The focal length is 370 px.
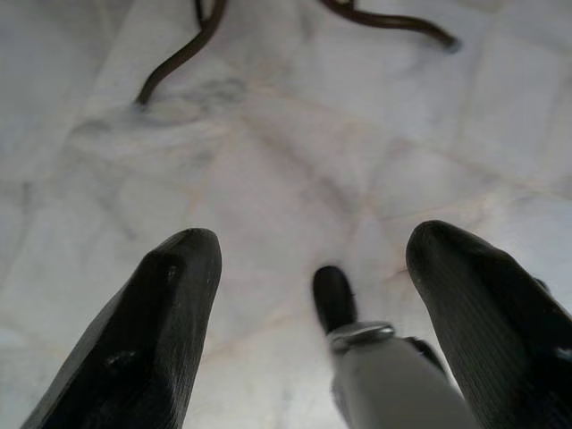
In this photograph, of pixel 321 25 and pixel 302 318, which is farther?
pixel 321 25

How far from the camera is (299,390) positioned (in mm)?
635

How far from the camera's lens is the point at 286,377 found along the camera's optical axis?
64.1 cm

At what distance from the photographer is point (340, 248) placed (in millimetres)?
660

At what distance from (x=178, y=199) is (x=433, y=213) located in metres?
0.485

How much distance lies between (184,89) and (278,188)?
319 mm

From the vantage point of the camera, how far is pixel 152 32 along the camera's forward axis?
0.820 m

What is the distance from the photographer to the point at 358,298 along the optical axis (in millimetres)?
644

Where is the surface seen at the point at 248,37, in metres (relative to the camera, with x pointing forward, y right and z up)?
(0.798, -0.091, 0.398)

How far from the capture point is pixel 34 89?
32.84 inches

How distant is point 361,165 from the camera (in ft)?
2.229

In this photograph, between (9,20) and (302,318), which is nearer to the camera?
(302,318)

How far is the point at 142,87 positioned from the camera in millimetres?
804

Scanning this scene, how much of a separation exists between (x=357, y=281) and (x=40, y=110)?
2.642 feet

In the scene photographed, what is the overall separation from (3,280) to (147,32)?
2.069 ft

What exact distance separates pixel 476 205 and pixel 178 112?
623mm

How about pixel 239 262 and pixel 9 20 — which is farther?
pixel 9 20

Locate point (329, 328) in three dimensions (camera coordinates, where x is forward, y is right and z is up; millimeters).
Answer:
(601, 68, -188)

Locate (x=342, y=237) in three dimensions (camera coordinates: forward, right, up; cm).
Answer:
(66.2, 9.9, -3.9)

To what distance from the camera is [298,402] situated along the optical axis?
633 millimetres

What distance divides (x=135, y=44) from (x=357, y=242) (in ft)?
2.204
